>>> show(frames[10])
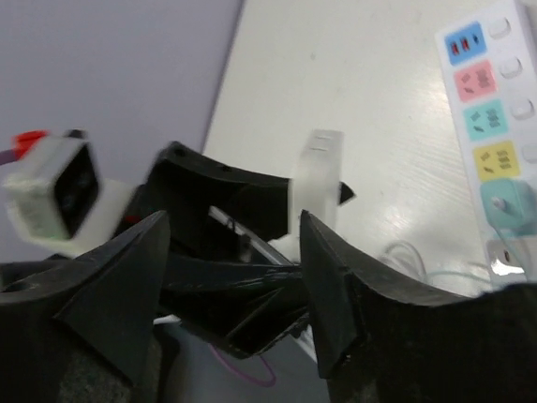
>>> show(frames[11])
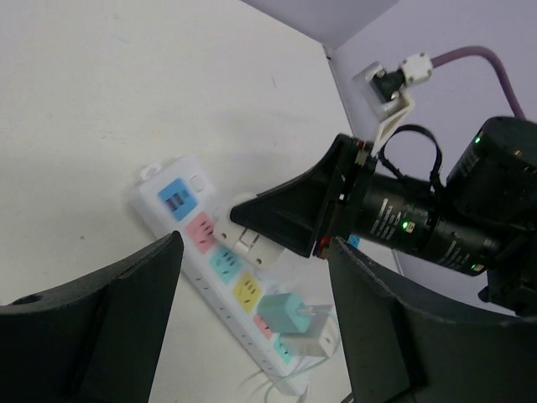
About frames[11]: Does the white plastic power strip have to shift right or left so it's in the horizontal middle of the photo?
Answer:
right
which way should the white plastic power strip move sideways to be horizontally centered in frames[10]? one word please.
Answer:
left
